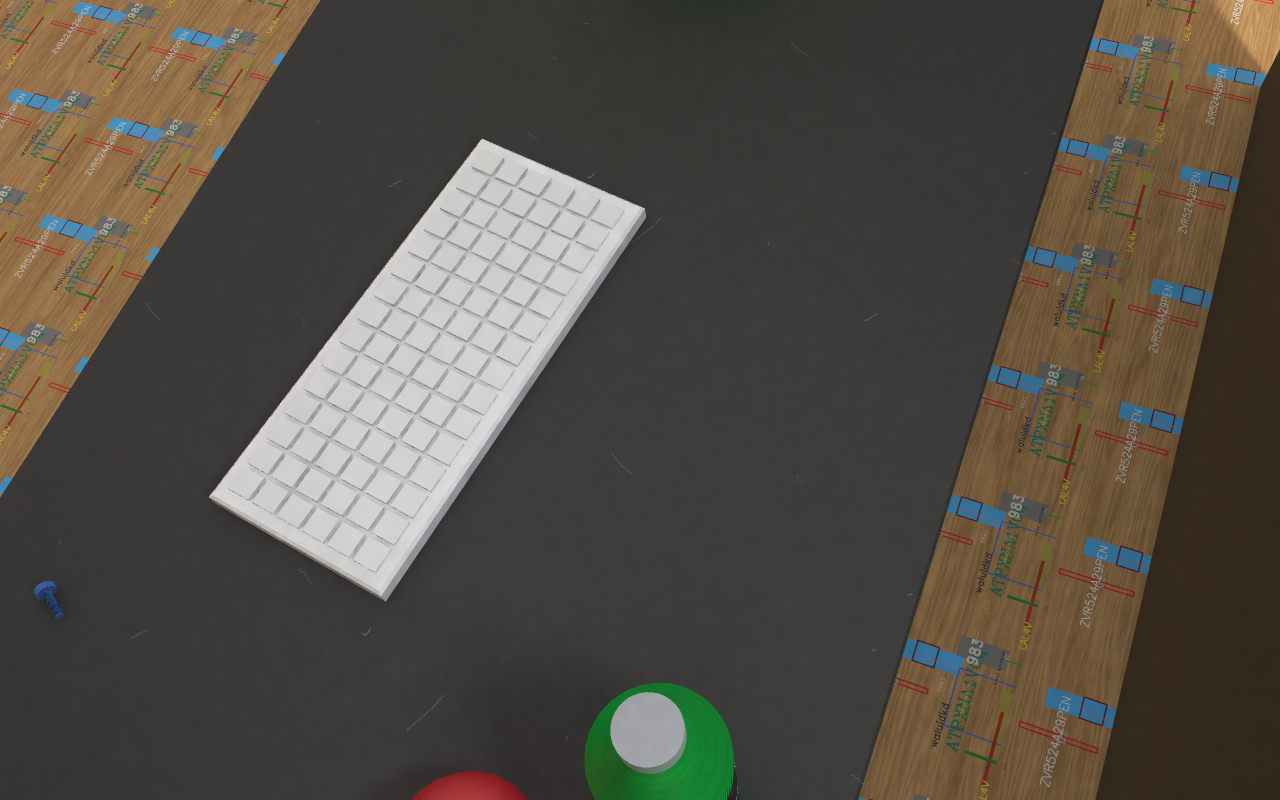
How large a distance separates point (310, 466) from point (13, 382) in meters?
1.09

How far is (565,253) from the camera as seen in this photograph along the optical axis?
817mm

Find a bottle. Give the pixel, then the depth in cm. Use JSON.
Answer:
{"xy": [660, 748], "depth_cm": 50.4}

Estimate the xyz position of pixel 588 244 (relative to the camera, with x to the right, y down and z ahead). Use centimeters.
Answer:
(-3.3, -10.0, 81.5)

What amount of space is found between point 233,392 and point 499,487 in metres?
0.19

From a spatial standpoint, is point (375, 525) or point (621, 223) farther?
point (621, 223)

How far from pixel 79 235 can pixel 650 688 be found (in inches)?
58.02

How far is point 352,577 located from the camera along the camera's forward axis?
0.73 meters

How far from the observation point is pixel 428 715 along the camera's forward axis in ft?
2.31

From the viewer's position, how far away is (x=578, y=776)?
68.0 cm

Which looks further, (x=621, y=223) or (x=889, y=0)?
(x=889, y=0)

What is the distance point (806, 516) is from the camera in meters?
0.73

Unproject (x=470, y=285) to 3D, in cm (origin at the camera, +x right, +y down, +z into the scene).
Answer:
(-10.8, -7.3, 81.0)

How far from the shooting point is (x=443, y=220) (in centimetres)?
83.5

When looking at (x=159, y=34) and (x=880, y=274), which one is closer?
(x=880, y=274)

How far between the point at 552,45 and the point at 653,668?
0.46 meters

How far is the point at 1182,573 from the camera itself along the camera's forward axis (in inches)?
48.04

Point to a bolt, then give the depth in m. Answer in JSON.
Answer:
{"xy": [47, 594], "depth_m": 0.749}

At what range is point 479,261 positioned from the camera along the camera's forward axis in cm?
81.7
